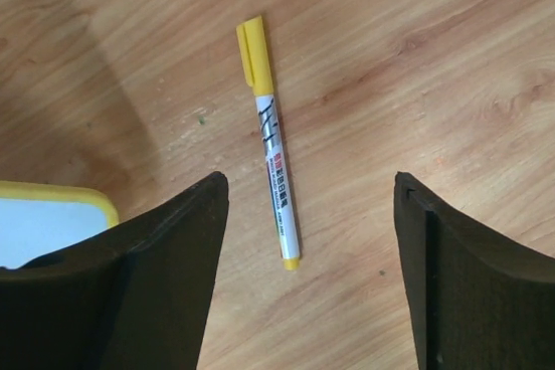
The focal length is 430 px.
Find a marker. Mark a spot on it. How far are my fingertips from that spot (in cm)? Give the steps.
Where the fingertips would meet: pixel (310, 183), depth ≈ 14.9 cm
Marker: pixel (250, 30), depth ≈ 22.3 cm
Ahead = object depth - fingertip depth = 22.3 - 14.9 = 7.4 cm
Right of the fingertips ≈ -3.4 cm
Down from the fingertips ≈ -6.9 cm
Total distance = √(ahead² + right² + down²) = √(7.4² + (-3.4)² + (-6.9)²) = 10.7 cm
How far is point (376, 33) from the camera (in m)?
0.23
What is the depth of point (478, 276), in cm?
7.1
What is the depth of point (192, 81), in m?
0.24
